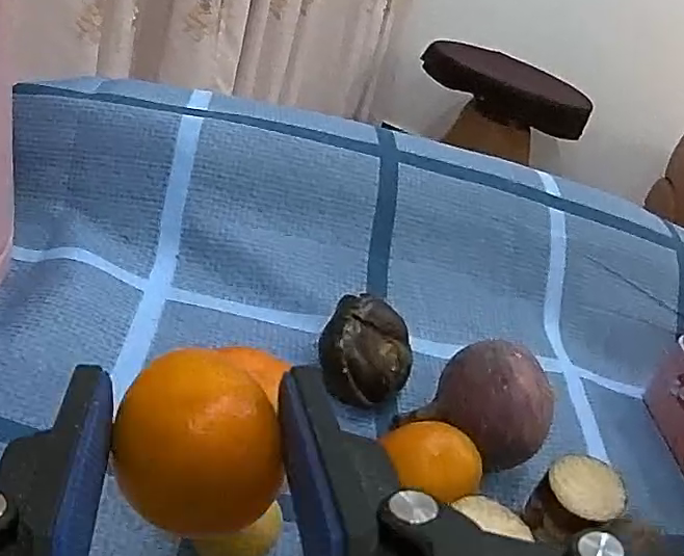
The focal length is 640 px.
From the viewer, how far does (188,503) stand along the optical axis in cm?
10.7

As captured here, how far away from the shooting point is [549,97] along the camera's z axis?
1940 millimetres

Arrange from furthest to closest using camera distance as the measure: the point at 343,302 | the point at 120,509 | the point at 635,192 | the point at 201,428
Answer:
1. the point at 635,192
2. the point at 343,302
3. the point at 120,509
4. the point at 201,428

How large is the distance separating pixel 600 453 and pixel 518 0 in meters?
2.462

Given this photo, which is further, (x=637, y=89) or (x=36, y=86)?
(x=637, y=89)

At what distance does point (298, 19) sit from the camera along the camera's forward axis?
68.89 inches

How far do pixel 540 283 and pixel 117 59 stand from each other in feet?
3.575

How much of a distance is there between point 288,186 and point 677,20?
245.1 cm

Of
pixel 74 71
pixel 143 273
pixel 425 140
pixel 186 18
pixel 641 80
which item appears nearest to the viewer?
pixel 143 273

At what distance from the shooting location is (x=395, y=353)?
0.837 feet

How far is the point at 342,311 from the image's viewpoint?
9.99 inches

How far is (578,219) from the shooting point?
35.7cm

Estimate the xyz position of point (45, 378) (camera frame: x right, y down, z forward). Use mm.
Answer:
(-104, 38, 210)

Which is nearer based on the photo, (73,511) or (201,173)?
(73,511)

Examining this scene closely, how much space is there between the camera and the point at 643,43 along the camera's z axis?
87.46 inches

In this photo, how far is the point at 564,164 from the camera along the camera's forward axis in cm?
256.3

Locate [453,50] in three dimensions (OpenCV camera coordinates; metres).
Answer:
(0.413, -0.766, 2.102)

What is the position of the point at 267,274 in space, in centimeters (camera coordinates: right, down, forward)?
(-3.5, -0.1, 30.2)

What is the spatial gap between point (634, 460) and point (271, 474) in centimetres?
22.9

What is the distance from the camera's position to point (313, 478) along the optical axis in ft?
0.300

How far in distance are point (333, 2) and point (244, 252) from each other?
1.857 metres

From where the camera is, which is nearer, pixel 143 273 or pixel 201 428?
pixel 201 428

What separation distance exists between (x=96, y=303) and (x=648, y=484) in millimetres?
263
